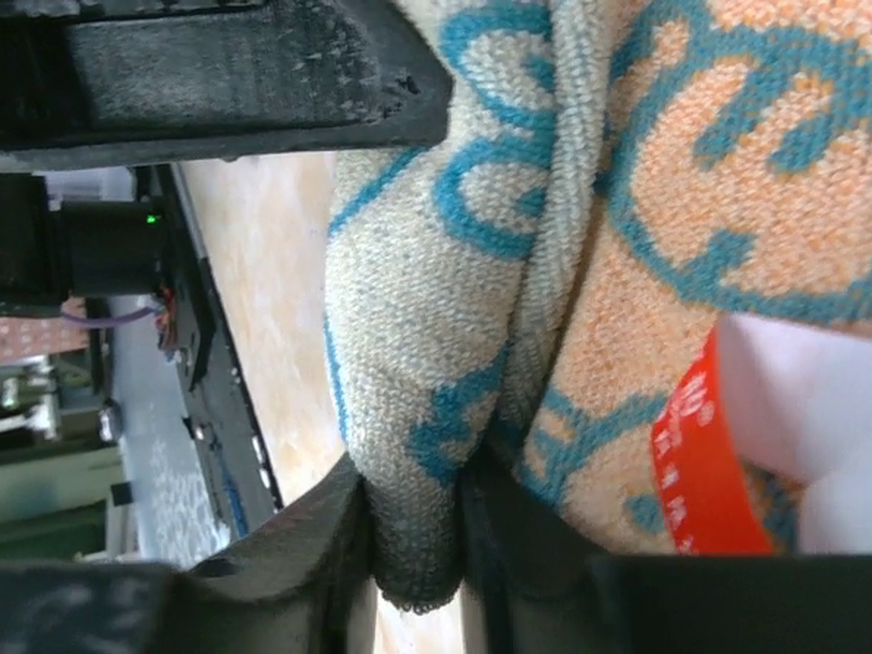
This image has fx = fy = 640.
Work out how far the gripper fingertips are from the partly towel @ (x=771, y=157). Report lengths in cm. Round it. 9 cm
